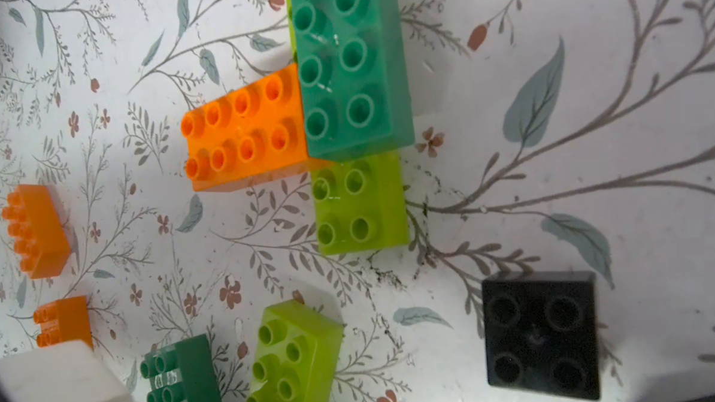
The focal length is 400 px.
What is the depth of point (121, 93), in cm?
26.7
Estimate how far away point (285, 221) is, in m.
0.196
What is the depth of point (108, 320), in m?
0.287
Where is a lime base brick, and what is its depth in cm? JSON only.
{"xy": [360, 203], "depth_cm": 14.9}
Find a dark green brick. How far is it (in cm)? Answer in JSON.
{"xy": [345, 41], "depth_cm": 12.7}
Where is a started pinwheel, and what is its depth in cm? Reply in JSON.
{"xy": [338, 123], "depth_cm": 13.0}
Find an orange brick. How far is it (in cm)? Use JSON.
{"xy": [245, 135], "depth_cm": 15.3}
